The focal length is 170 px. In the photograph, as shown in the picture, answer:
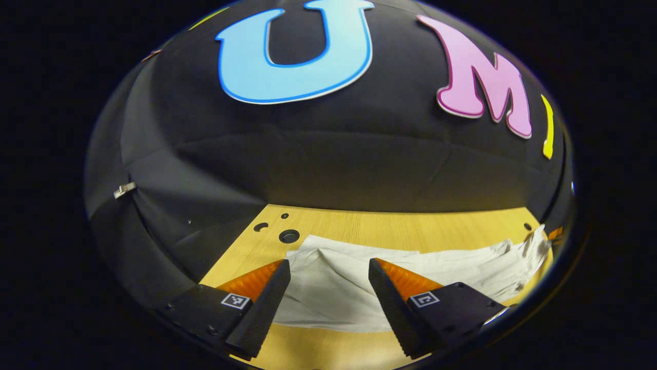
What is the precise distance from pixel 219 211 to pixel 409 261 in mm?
568

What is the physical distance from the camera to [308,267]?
0.284 metres

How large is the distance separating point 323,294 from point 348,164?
0.930 ft

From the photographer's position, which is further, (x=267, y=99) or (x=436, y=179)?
(x=436, y=179)

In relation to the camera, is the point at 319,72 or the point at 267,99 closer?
the point at 319,72

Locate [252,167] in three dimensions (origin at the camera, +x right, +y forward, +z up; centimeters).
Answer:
(-18.7, 37.1, 5.9)

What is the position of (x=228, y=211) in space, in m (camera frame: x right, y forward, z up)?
(-0.334, 0.475, -0.089)

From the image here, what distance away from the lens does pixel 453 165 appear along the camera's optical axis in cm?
27.0

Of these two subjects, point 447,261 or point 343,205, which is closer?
point 447,261

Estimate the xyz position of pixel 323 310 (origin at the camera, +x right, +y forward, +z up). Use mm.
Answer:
(-8, 200, -227)

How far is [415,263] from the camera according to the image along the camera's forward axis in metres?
0.263

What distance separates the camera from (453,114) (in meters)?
0.200

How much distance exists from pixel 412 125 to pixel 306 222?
0.365m

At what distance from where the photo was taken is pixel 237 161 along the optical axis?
1.186ft

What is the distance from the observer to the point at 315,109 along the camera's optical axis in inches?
9.69

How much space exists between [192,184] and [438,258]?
0.697m

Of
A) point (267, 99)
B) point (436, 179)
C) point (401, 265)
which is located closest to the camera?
point (267, 99)

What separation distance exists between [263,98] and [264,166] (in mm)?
181

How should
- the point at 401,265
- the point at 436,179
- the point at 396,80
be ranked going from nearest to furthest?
the point at 396,80 < the point at 401,265 < the point at 436,179

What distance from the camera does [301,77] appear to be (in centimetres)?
20.3

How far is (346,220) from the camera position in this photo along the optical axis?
17.00 inches

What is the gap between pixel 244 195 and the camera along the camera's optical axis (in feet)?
1.540

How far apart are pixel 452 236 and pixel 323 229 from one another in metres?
0.340
